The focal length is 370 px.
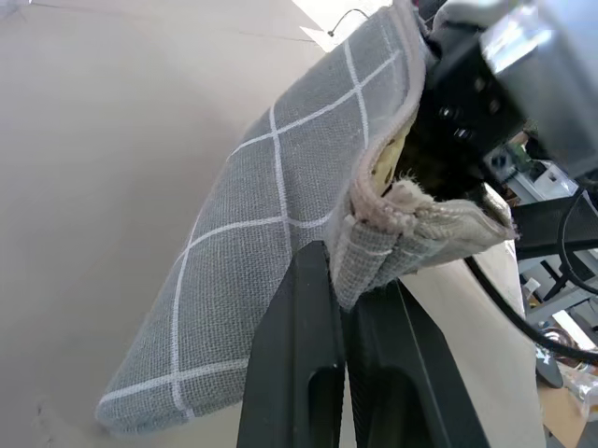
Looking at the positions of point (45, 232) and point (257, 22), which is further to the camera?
point (257, 22)

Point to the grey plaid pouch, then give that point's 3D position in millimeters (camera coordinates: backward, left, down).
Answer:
(280, 253), at (-108, 5, 8)

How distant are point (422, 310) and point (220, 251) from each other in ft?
0.209

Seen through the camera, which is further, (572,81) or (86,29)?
(86,29)

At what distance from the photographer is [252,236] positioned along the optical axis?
0.112 m

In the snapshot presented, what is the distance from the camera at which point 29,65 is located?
16.9 centimetres

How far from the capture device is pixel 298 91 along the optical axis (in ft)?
0.481

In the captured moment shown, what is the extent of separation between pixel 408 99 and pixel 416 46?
0.074 ft

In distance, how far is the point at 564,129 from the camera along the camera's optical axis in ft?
0.250

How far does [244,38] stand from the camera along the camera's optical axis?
35.2 cm

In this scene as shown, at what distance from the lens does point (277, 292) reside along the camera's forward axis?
0.231 feet

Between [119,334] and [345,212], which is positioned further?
[119,334]

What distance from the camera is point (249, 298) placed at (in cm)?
10.0

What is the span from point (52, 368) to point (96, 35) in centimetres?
19.9

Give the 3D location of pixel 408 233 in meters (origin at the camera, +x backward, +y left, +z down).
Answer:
(-0.060, -0.018, 0.001)

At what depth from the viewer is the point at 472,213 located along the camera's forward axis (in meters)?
0.066

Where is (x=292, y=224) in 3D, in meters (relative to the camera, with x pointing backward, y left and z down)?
(-0.114, 0.002, -0.001)

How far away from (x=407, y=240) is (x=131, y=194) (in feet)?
0.425
